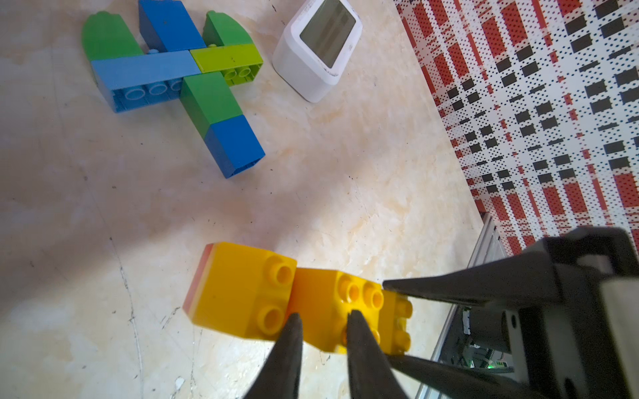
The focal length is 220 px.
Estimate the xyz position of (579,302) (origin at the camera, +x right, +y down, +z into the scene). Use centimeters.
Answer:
(10.5, 4.1, 9.2)

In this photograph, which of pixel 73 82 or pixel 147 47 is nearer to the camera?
pixel 73 82

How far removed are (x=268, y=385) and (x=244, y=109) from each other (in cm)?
23.1

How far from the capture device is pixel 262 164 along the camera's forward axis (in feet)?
0.776

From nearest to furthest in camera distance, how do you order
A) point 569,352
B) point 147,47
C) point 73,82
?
point 569,352 < point 73,82 < point 147,47

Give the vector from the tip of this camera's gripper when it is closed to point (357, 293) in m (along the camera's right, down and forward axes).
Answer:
(0.016, -0.008, 0.010)

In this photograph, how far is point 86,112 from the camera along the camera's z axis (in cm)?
16.3

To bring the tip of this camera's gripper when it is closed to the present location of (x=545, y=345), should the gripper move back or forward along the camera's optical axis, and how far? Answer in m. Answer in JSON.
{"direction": "forward", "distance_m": 0.024}

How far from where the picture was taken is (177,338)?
16.9cm

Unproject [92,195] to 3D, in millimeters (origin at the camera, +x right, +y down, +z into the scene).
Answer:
(-161, -1, 156)

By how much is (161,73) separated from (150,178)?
0.074m

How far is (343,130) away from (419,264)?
9.35 inches

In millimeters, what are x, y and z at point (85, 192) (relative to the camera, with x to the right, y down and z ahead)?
(-164, -3, 154)

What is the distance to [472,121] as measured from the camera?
1.747 ft

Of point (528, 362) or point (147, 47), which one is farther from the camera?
point (147, 47)

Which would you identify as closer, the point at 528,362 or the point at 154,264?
the point at 528,362

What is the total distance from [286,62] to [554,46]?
0.493 m

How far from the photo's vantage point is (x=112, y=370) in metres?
0.146

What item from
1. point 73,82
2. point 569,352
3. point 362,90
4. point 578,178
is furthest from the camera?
point 578,178

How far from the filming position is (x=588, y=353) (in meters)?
0.085

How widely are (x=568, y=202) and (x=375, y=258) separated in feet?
1.613

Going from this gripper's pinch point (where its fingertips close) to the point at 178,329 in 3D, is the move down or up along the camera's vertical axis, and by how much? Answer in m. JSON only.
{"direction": "down", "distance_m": 0.044}

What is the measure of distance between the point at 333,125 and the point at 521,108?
1.426 feet

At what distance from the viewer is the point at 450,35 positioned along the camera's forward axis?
49.2 centimetres

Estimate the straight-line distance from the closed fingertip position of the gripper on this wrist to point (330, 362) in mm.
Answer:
186

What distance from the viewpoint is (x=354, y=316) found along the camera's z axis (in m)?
0.089

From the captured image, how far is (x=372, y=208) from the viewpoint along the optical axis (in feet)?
1.076
